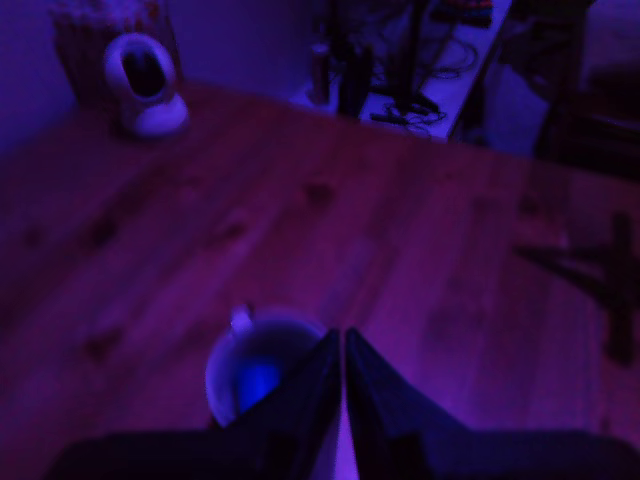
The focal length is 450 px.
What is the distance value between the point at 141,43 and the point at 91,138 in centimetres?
15.0

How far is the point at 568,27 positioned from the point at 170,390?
8.719ft

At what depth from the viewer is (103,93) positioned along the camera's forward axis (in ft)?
2.055

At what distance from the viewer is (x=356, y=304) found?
1.346 ft

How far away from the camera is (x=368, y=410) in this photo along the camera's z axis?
0.085 m

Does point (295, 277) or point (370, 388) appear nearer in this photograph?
point (370, 388)

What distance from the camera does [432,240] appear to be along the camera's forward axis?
1.511 ft

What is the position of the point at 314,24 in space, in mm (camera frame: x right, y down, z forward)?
(-22, -582, 1201)

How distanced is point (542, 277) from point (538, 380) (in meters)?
0.108

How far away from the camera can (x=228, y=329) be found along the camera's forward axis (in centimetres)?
39.5

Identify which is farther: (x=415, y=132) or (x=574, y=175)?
(x=415, y=132)

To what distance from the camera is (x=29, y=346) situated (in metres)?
0.387

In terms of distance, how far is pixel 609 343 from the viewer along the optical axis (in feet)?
1.245

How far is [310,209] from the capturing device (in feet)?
1.626

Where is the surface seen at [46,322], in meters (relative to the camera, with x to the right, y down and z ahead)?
(-0.246, 0.070, 0.403)

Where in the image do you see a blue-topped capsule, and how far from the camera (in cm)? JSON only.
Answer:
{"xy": [259, 385], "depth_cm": 30.4}

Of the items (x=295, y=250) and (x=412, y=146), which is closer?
(x=295, y=250)

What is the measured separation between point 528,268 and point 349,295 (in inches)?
6.88
